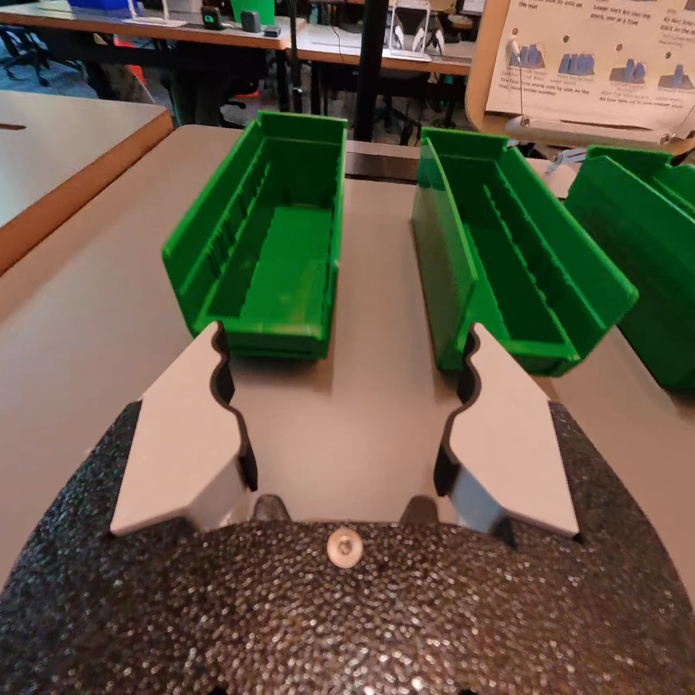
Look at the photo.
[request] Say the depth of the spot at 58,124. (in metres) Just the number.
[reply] 0.465
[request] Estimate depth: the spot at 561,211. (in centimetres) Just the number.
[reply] 24.0
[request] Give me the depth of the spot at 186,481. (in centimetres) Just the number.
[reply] 6.4
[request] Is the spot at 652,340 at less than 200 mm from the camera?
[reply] No.
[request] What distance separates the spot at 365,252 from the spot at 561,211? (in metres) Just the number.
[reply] 0.195
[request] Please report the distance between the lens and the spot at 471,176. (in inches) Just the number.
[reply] 14.8
